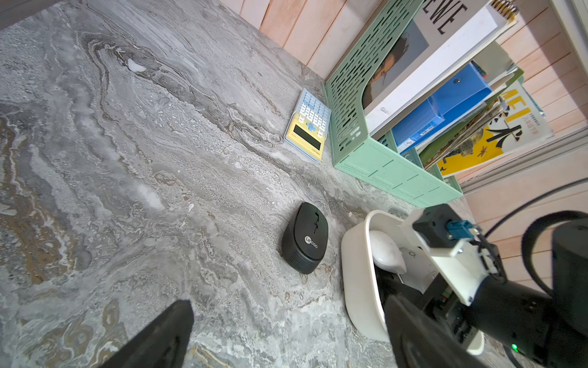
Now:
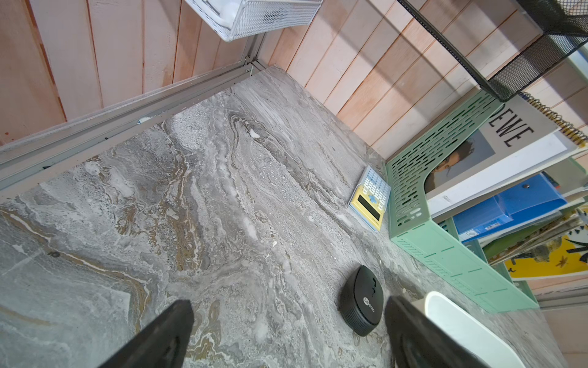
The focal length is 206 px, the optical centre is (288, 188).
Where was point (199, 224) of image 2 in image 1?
[60, 212]
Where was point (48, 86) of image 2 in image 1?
out of view
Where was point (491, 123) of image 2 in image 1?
[426, 9]
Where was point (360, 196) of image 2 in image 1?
[296, 126]
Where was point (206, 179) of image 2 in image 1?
[59, 145]
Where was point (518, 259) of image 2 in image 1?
[448, 157]
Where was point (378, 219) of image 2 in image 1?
[318, 148]
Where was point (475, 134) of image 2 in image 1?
[409, 26]
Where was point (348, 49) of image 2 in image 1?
out of view
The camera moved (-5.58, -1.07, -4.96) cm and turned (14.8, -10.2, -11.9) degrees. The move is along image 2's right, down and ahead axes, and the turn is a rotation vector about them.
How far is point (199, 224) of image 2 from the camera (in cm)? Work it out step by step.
Match in image 1: (60, 212)
Lens distortion: small
Corrected for the turn = (60, 212) rotated by (-14.8, 10.2, 11.9) degrees = (118, 221)
Disparity in x = 118 - 199 = -81 px
Pixels from centre = 118 - 288 = -170 px
Depth = (focal length × move right - pixels from centre × move ahead) / disparity = (206 × (-5.58) - (-170) × (-4.96)) / (-81) = (-1149.48 - 843.2) / (-81) = -1992.68 / (-81) = 24.6 cm
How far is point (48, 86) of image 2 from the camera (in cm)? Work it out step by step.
Match in image 1: out of view, so can't triangulate
Depth by eye ≈ 23.4 cm
